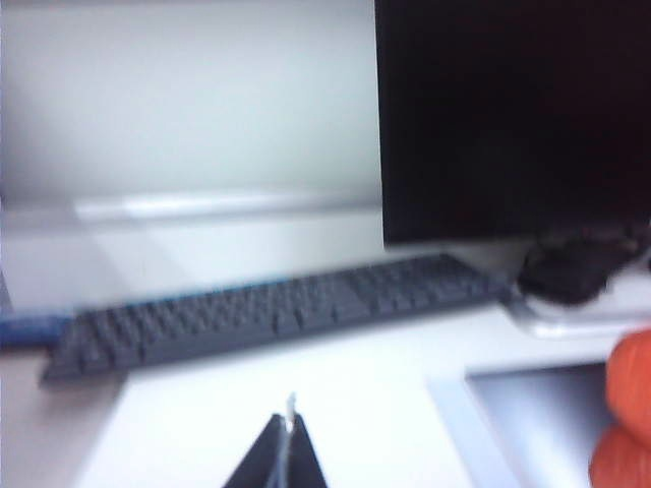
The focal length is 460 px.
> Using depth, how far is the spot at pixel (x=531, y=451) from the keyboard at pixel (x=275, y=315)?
25.4 cm
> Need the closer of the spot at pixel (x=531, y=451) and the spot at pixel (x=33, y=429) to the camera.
the spot at pixel (x=531, y=451)
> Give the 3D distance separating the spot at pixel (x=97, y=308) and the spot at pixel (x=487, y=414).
40.3 cm
